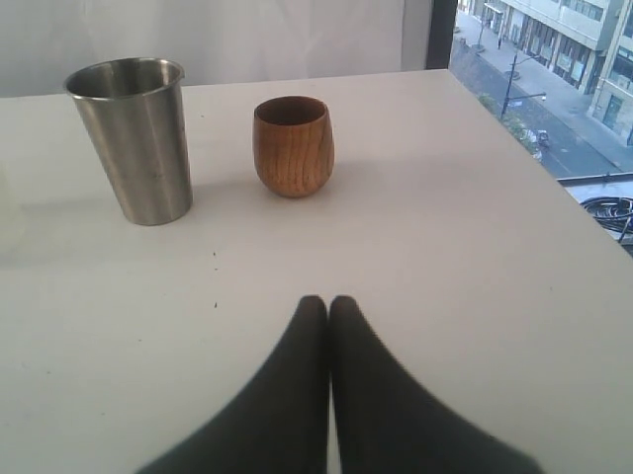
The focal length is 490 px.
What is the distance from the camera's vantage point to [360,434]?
0.063 metres

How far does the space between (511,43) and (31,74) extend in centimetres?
211.6

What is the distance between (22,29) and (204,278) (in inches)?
23.20

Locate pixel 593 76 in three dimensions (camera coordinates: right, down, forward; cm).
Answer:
(114.2, -57.1, 201.6)

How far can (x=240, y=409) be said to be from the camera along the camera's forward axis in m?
0.072

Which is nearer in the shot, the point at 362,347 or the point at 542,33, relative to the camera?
the point at 362,347

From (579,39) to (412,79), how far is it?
167.4 centimetres

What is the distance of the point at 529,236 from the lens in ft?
1.411

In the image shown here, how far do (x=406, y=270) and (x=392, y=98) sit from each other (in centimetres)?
36.8

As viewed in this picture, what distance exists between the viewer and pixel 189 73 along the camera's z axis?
0.801 metres

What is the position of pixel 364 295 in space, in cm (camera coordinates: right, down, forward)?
(3.8, 6.1, 37.2)

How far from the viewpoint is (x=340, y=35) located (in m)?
0.804

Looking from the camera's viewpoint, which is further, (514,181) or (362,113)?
(362,113)

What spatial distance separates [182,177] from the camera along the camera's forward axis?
0.438 m

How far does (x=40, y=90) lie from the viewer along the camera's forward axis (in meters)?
0.785

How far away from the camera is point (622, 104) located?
1.940 metres

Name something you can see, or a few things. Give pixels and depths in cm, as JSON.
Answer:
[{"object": "tumbler", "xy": [134, 138], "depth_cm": 38.2}]

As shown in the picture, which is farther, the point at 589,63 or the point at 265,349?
the point at 589,63
